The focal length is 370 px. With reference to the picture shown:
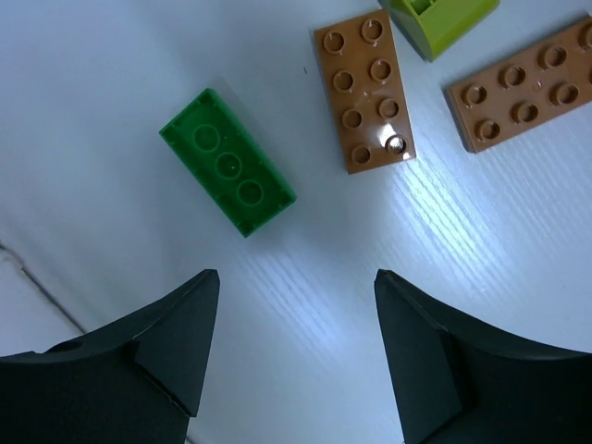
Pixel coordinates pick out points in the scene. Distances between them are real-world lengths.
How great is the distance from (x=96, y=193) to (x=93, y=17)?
0.084 m

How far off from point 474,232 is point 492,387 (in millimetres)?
129

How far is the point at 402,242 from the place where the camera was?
18.2 centimetres

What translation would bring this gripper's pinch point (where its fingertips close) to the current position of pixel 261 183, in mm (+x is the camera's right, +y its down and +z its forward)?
(-17, -42, 22)

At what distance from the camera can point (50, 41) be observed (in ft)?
0.559

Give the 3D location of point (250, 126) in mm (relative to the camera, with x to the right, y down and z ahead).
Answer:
(-25, -48, 173)

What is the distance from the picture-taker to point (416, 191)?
17.4 centimetres

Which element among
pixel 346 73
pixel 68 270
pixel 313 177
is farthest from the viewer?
pixel 68 270

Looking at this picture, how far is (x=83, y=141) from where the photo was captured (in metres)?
0.182

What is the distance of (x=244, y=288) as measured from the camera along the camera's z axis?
0.196m

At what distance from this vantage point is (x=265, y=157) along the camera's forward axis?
0.171 metres

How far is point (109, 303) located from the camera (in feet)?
0.677

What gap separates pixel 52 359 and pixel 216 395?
17.6cm

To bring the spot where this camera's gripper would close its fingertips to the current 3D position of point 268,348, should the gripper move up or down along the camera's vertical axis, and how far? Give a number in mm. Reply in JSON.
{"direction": "down", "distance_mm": 47}

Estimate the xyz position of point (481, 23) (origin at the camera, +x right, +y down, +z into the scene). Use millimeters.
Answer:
(76, -86, 153)

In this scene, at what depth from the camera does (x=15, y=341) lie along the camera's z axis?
210 mm

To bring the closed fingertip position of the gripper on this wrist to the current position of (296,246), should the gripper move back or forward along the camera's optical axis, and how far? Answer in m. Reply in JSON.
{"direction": "forward", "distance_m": 0.038}

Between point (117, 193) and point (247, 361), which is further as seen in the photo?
point (247, 361)

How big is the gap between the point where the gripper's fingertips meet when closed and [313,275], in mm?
43

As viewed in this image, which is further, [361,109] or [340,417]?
[340,417]

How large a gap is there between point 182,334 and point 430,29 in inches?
5.51

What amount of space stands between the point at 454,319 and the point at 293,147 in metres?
0.111

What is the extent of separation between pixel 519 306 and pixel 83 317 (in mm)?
241

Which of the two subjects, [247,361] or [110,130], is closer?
[110,130]

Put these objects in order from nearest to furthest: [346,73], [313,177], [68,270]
1. [346,73]
2. [313,177]
3. [68,270]

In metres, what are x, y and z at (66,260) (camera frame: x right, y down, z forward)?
(-0.132, 0.019, 0.201)

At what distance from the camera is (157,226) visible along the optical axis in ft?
0.626
